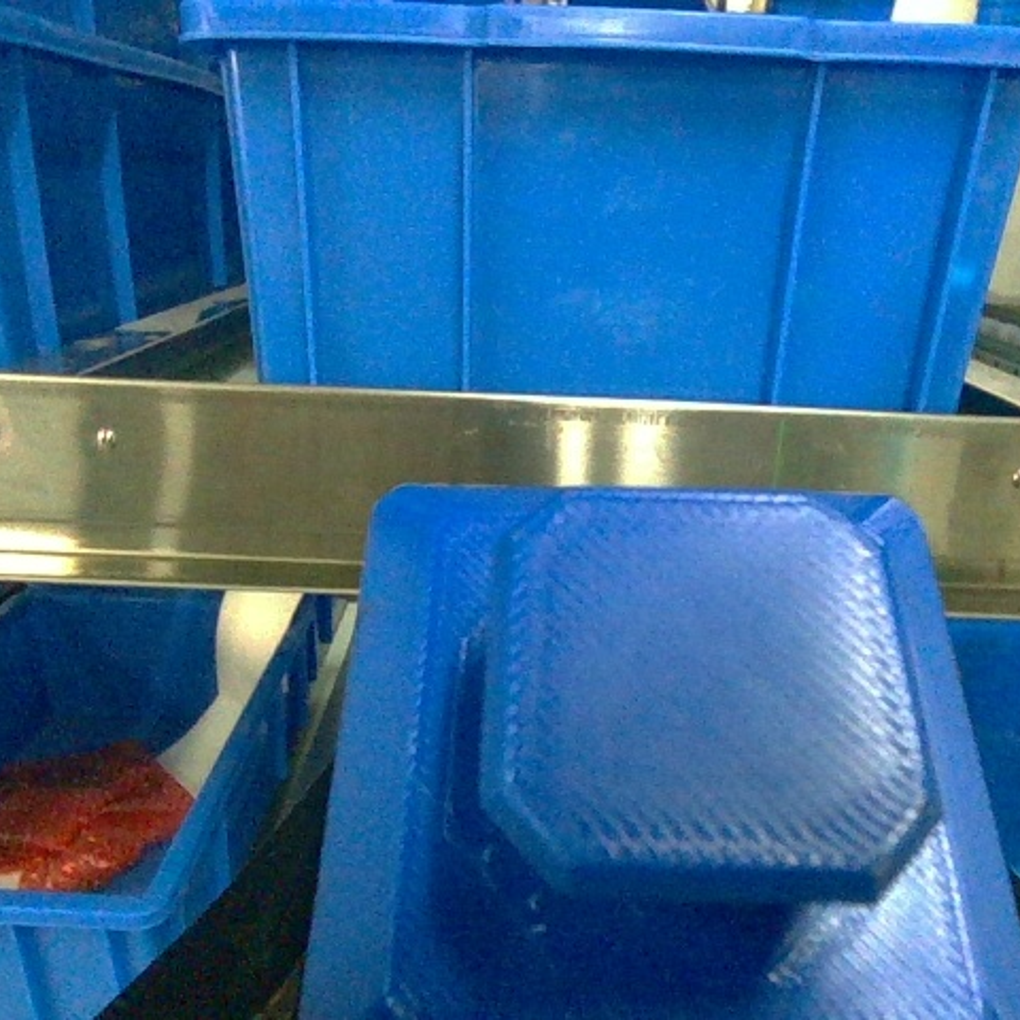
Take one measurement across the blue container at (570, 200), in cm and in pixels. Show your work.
True span ≈ 31.1 cm
Endpoints: (239, 187), (1002, 218)
Span in pixels = √((1002 − 239)² + (218 − 187)²) = 764 px
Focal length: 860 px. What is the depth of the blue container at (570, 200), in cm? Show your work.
Distance from the camera = focal length × true span ÷ span in pixels = 860 × 31.1 ÷ 764 = 35.0 cm
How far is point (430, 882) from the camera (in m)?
0.06
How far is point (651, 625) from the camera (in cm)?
6.4
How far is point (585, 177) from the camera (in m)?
0.34
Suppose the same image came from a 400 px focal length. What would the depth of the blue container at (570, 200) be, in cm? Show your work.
Distance from the camera = focal length × true span ÷ span in pixels = 400 × 31.1 ÷ 764 = 16.3 cm
